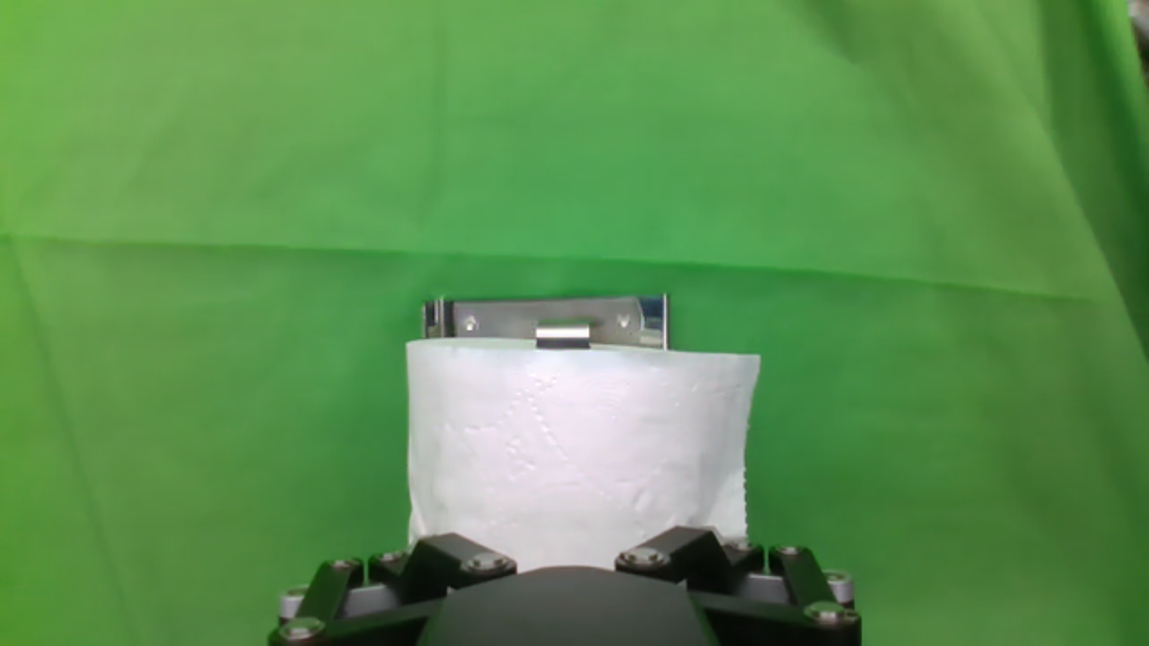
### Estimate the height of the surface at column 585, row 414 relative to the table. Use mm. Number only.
152

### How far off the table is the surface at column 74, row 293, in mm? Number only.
0

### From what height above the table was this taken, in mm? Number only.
340

